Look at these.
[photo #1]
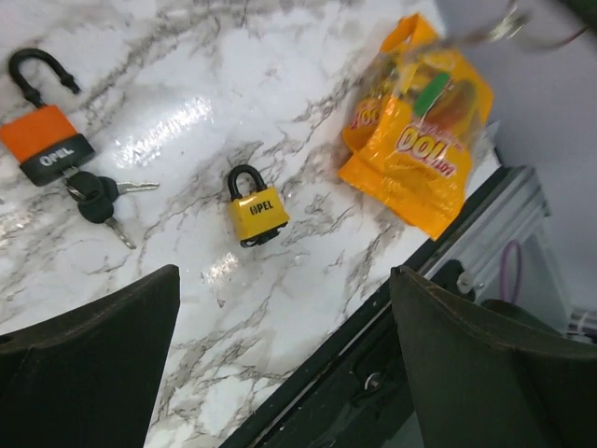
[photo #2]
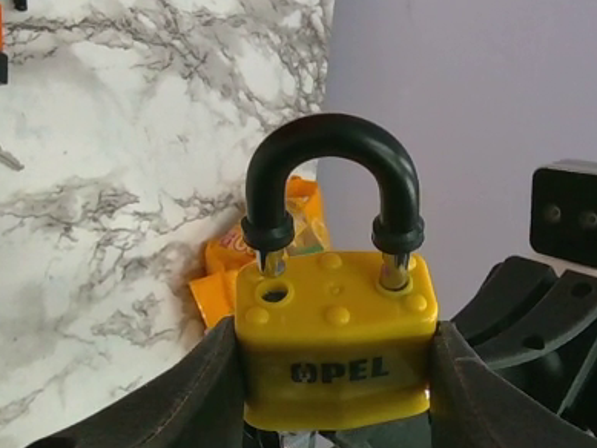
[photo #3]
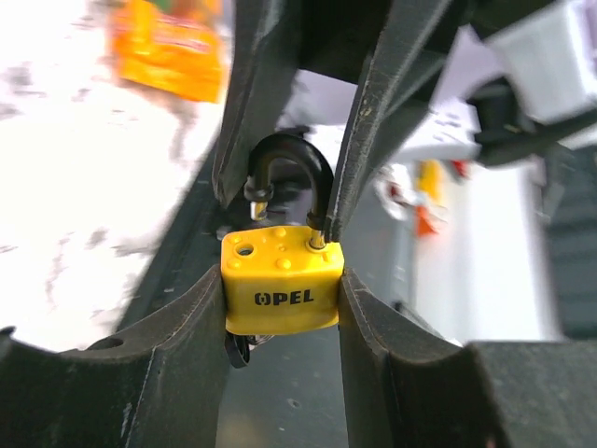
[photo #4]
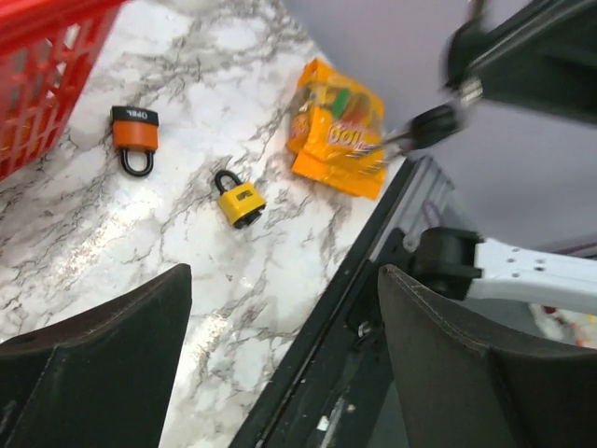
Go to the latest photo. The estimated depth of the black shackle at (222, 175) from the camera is 0.429 metres.
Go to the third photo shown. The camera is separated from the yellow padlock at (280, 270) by 0.126 metres.
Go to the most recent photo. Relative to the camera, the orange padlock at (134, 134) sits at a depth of 0.372 metres.
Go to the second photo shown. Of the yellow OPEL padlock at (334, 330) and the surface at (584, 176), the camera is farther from the surface at (584, 176).
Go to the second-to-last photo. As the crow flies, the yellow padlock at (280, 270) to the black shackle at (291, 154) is 0.040 metres.
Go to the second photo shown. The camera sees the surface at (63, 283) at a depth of 0.411 metres.
